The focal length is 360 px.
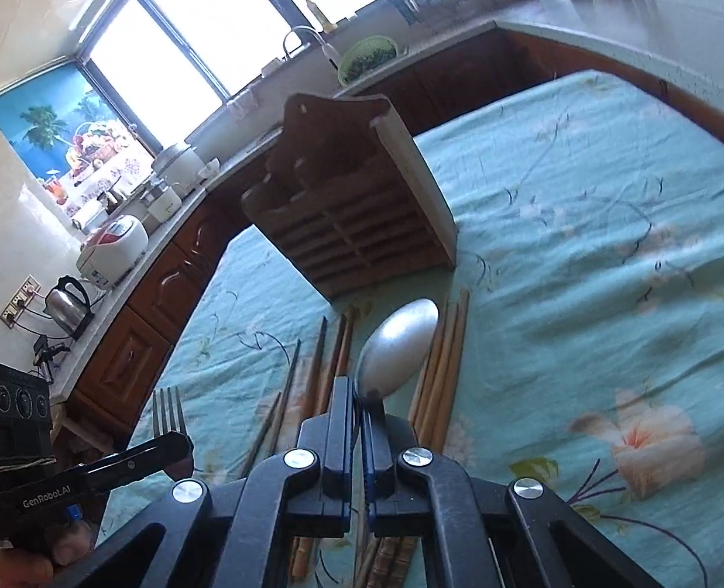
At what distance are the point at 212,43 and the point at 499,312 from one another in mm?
2280

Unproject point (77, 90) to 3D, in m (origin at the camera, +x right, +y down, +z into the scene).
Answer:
(-1.902, -1.378, 1.554)

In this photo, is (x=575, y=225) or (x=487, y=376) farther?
(x=575, y=225)

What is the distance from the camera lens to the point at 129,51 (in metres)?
1.60

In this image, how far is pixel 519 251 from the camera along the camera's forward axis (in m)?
0.27

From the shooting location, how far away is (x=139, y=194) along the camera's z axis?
172.6 cm

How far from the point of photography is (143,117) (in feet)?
6.44

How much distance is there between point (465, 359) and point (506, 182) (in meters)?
0.21

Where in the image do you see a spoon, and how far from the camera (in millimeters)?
[397,349], 104 millimeters

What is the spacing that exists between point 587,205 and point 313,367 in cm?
27.7

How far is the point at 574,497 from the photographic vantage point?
134 millimetres

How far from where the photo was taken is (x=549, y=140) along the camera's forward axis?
0.35 meters

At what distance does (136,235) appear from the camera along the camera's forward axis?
4.031 ft

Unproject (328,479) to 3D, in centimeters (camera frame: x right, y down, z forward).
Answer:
(-0.7, 4.3, 7.5)

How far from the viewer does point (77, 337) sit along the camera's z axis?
1.11 metres

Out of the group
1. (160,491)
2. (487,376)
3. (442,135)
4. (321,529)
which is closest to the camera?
(321,529)

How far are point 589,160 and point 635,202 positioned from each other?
0.09 m

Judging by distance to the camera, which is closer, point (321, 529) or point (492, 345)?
point (321, 529)
